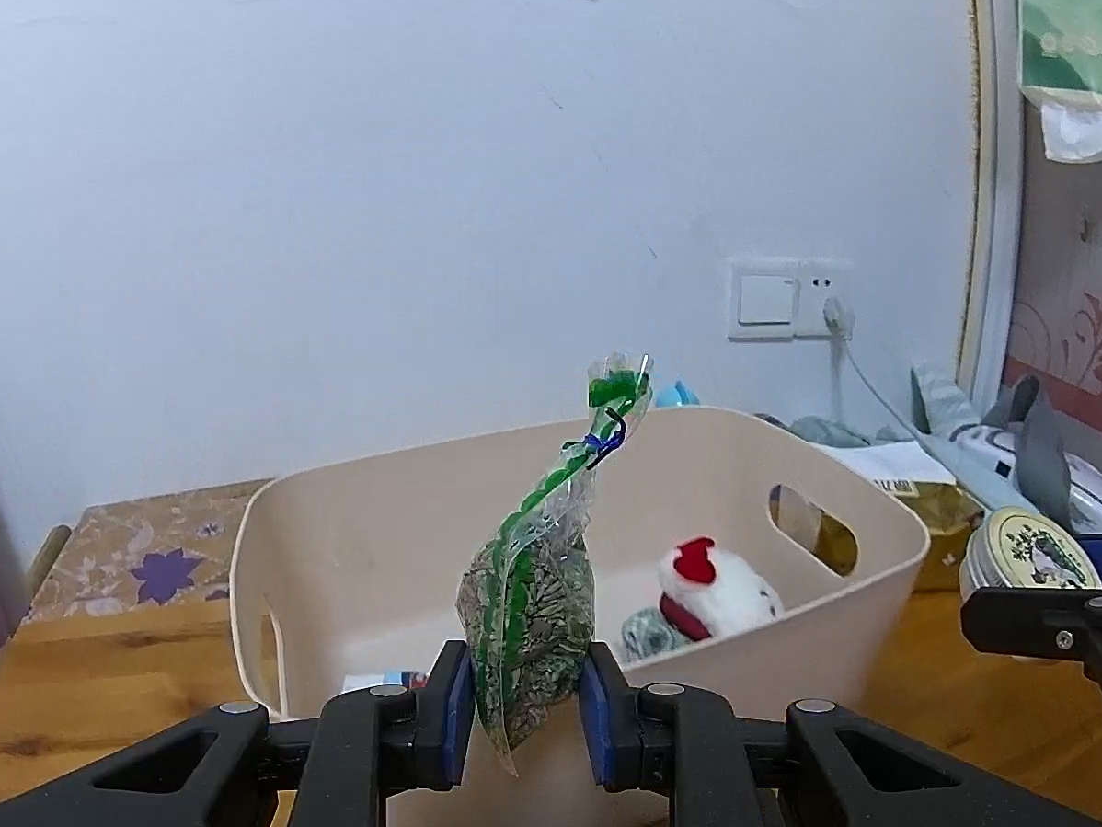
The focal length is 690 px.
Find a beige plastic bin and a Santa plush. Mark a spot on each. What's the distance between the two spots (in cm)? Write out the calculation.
Beige plastic bin: pixel (353, 558), depth ≈ 38.3 cm
Santa plush: pixel (716, 596), depth ≈ 32.7 cm
Gap in the image plane ≈ 19.2 cm
Depth gap = 38.3 − 32.7 = 5.6 cm
Distance = √(gap in the image plane² + depth gap²) = √(19.2² + 5.6²) = 20.0 cm
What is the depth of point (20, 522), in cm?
57.0
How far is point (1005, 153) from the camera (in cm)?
64.1
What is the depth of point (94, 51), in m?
0.41
